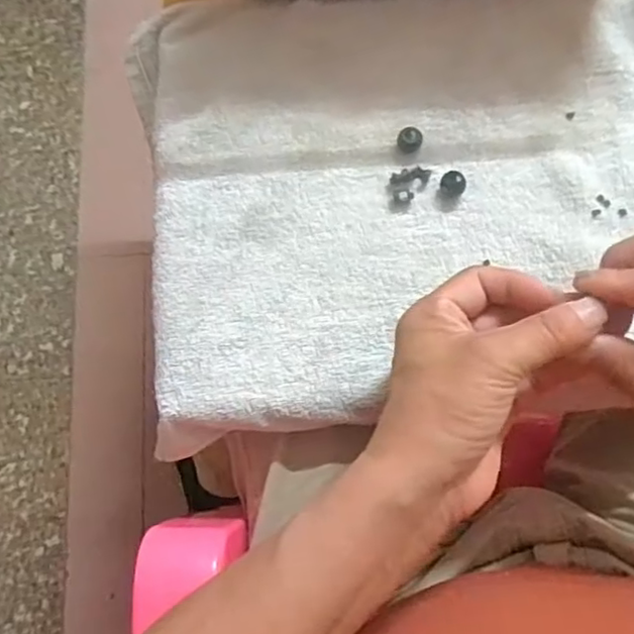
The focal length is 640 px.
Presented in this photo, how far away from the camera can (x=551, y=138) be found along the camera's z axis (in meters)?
0.412

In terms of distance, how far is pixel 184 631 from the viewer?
287 mm

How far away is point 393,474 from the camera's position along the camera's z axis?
279 mm

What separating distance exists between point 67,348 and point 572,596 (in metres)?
0.773

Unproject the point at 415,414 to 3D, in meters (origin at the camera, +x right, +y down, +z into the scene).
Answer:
(0.043, 0.043, 0.282)

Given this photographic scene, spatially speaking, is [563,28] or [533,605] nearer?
[533,605]

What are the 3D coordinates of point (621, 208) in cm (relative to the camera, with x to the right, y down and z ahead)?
(18.9, -6.7, 39.7)

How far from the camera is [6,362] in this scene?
0.916 metres

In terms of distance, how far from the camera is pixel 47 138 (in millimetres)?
1010

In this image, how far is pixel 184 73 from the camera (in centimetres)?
43.5

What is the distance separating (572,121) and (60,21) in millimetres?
980

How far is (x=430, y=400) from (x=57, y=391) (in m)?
0.744

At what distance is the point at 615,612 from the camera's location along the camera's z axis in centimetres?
30.8

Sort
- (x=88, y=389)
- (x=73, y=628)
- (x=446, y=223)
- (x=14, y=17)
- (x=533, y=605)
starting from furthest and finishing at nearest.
(x=14, y=17)
(x=88, y=389)
(x=73, y=628)
(x=446, y=223)
(x=533, y=605)

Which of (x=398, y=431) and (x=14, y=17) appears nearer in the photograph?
(x=398, y=431)

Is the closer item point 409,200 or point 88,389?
point 409,200

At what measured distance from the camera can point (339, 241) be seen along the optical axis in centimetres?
39.7

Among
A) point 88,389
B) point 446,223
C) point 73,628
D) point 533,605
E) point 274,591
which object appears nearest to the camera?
point 274,591

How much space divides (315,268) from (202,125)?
12.5cm

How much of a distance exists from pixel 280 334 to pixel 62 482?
2.020 ft

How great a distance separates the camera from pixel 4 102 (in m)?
1.033

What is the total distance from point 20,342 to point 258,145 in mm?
648

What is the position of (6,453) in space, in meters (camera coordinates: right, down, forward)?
(-0.421, 0.185, 0.868)
